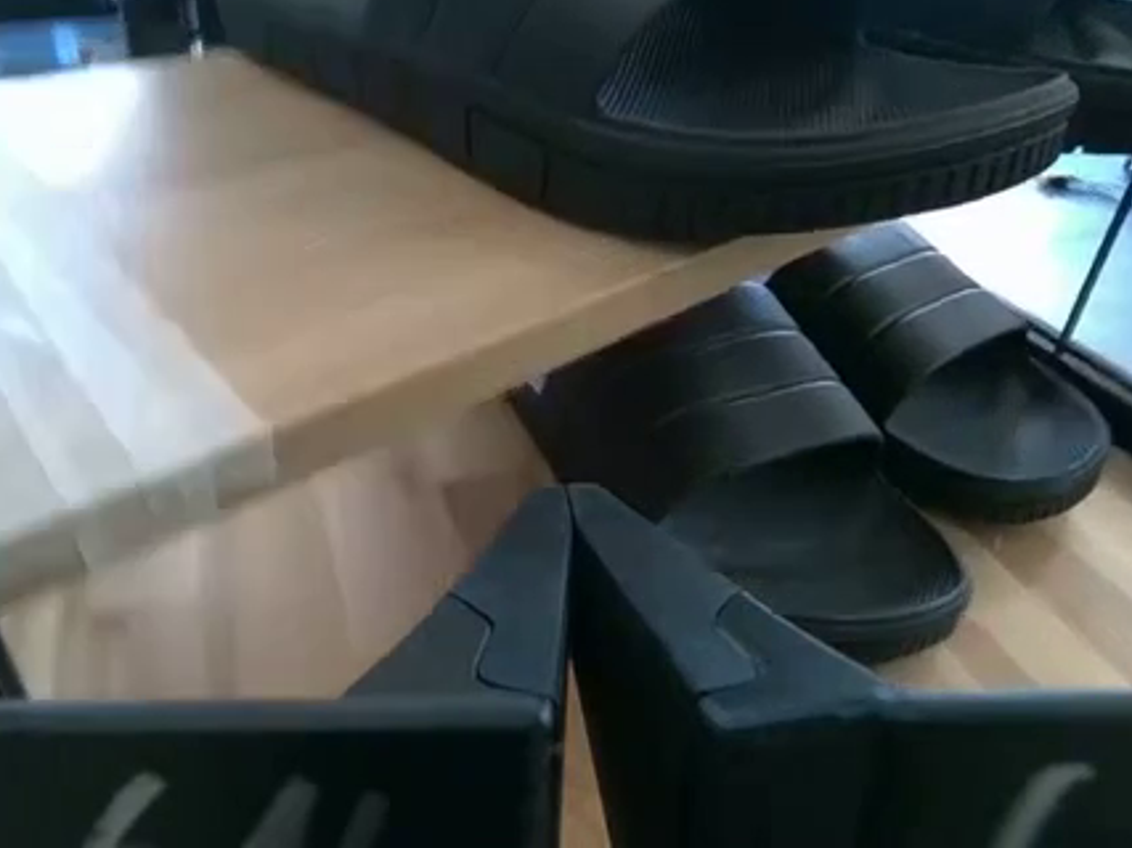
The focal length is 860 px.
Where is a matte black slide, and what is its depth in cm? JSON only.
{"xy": [600, 41], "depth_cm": 15.8}
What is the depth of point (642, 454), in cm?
30.2
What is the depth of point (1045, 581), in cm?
29.6
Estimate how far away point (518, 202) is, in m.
0.185
